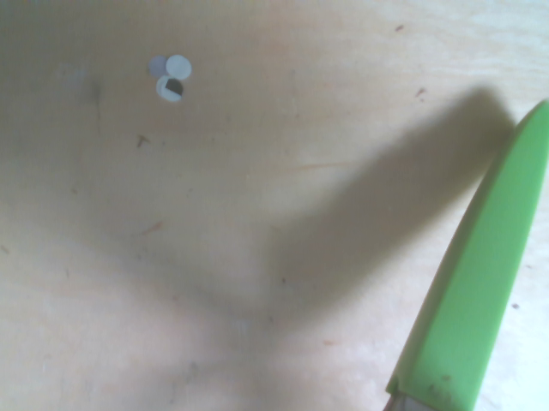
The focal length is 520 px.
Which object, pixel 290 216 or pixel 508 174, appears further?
pixel 290 216

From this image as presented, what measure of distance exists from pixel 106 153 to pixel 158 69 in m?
0.035

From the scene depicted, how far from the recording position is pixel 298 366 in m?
0.192

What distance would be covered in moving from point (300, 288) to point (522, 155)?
0.086 m

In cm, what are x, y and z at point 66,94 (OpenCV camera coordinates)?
(-7.3, -4.0, 18.5)

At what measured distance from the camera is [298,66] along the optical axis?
186 mm

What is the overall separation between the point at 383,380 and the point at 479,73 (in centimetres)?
11.8

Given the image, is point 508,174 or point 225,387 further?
point 225,387

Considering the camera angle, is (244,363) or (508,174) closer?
(508,174)

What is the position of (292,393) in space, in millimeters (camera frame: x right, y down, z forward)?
(7, 69, 193)

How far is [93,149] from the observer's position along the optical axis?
7.34 inches

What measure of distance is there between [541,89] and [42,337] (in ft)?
0.657

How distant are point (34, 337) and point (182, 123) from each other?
0.309ft

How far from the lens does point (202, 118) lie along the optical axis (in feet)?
0.612

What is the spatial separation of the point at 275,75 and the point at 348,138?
0.034m

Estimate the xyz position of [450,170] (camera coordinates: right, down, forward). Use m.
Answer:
(0.064, -0.013, 0.190)

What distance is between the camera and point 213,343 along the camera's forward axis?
7.54 inches

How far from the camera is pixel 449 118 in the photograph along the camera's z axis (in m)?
0.188

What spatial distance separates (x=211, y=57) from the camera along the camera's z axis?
18.5 cm

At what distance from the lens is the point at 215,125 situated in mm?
187

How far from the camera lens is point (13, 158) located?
0.186 meters
